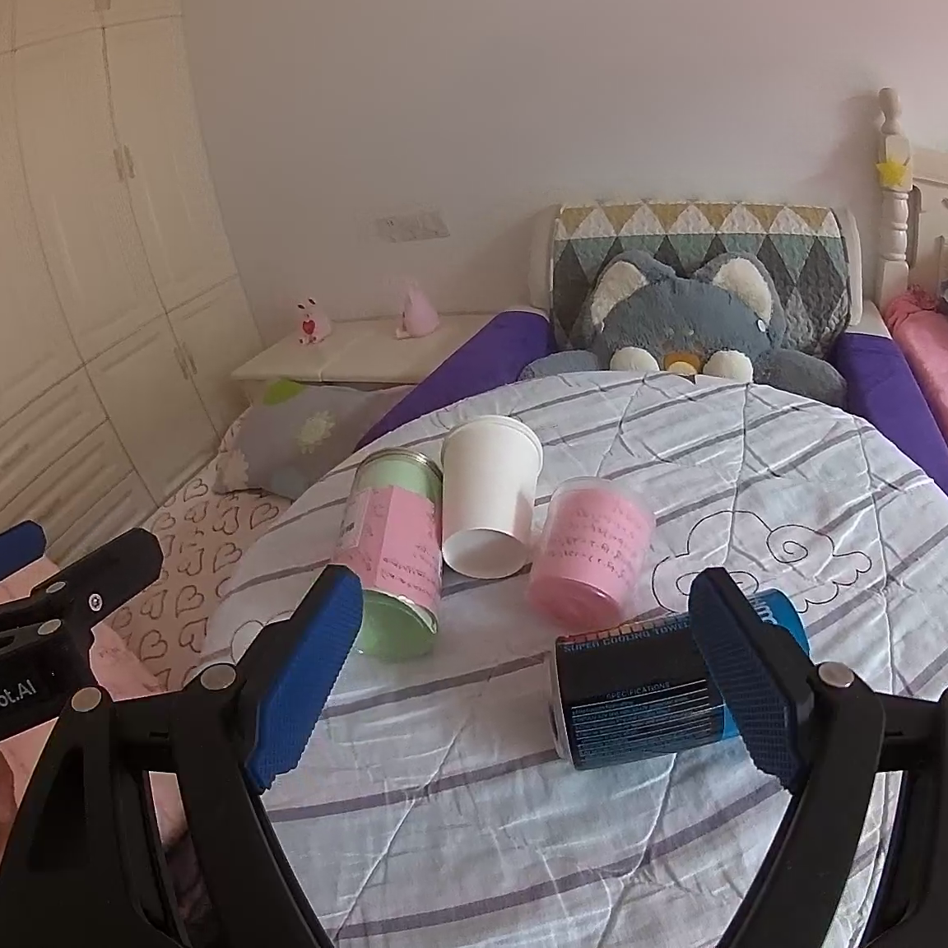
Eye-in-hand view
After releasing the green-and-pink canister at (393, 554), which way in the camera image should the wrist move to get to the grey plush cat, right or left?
Right.
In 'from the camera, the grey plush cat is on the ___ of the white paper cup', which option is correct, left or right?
Right.
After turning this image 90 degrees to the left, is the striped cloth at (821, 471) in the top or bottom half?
Top.
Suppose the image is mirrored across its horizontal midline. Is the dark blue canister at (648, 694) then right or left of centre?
Right.
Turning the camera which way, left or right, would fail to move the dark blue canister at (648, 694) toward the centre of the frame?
Left.
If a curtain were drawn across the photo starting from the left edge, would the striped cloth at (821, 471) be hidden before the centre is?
No.
